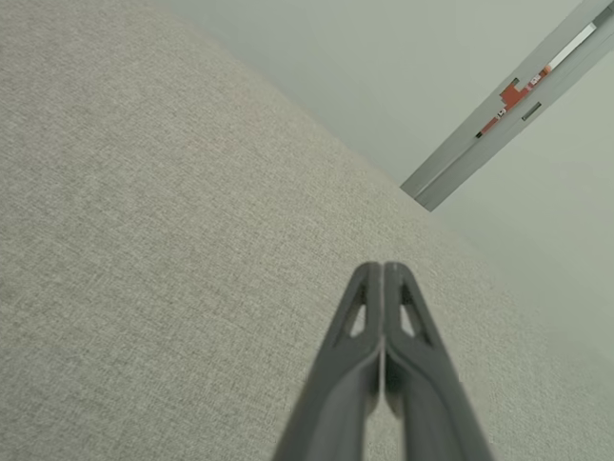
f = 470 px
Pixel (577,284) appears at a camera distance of 82.7 cm.
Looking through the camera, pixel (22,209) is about 21.2 cm away.
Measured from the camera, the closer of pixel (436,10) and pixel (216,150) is pixel (216,150).
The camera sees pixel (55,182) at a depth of 23.1 cm.
